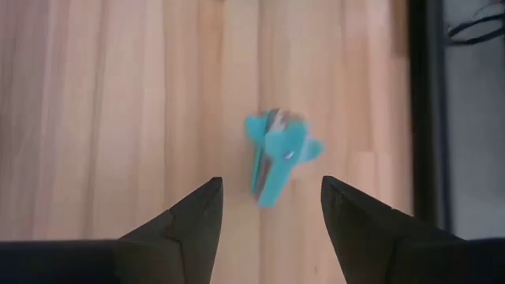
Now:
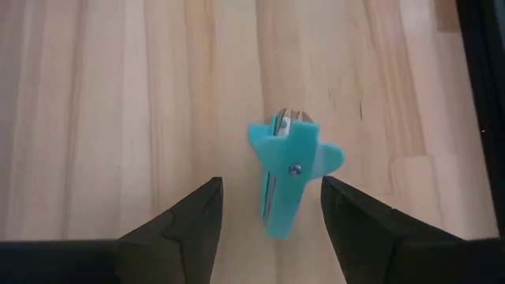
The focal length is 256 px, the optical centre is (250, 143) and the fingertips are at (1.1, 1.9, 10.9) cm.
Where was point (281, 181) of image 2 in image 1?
[275, 164]
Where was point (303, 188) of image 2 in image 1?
[290, 171]
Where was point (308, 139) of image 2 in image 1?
[299, 134]
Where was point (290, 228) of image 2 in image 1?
[276, 199]
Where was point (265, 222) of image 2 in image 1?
[256, 196]
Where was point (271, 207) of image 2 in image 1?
[265, 183]
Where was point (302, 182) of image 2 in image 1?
[290, 167]
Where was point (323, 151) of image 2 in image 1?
[308, 144]
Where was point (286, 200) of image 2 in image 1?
[277, 179]
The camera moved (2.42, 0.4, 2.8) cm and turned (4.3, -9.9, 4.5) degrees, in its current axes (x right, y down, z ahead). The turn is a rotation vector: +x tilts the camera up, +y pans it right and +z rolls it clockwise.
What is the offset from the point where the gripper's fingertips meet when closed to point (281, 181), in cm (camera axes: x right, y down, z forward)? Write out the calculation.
Match in image 1: (275, 164)
Lens distortion: small
With the camera's turn undone = (275, 164) rotated by (-4.3, 9.9, -4.5) degrees = (324, 181)
Shift in x = 324 − 281 = 43 px
Pixels from centre = 324 − 250 = 74 px
Depth = (focal length × move right − pixels from centre × move ahead) ÷ shift = (256 × 2.42 − 74 × 2.8) ÷ 43 = (619.52 − 207.2) ÷ 43 = 412.32 ÷ 43 = 9.6 cm
Right of the camera = (x − centre x) × depth ÷ focal length = (281 − 250) × 9.6 ÷ 256 = 1.2 cm
Down from the camera = (y − centre y) × depth ÷ focal length = (181 − 143) × 9.6 ÷ 256 = 1.4 cm
Offset = (right, down, depth) − fingertips = (1.2, 1.4, 9.6) − (1.1, 1.9, 10.9) = (0.1, -0.5, -1.3) cm
Is that point where the fingertips would close? yes
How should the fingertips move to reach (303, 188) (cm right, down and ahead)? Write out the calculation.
Match in image 1: (290, 171)
Lens distortion: small
With the camera's turn undone = (290, 171) rotated by (-4.3, 9.9, -4.5) degrees = (341, 187)
Shift in x = 341 − 303 = 38 px
Pixels from centre = 341 − 250 = 91 px
Depth = (focal length × move right − pixels from centre × move ahead) ÷ shift = (256 × 2.42 − 91 × 2.8) ÷ 38 = (619.52 − 254.8) ÷ 38 = 364.72 ÷ 38 = 9.6 cm
Right of the camera = (x − centre x) × depth ÷ focal length = (303 − 250) × 9.6 ÷ 256 = 2.0 cm
Down from the camera = (y − centre y) × depth ÷ focal length = (188 − 143) × 9.6 ÷ 256 = 1.7 cm
Offset = (right, down, depth) − fingertips = (2.0, 1.7, 9.6) − (1.1, 1.9, 10.9) = (0.9, -0.2, -1.3) cm
Is that point where the fingertips would close? yes
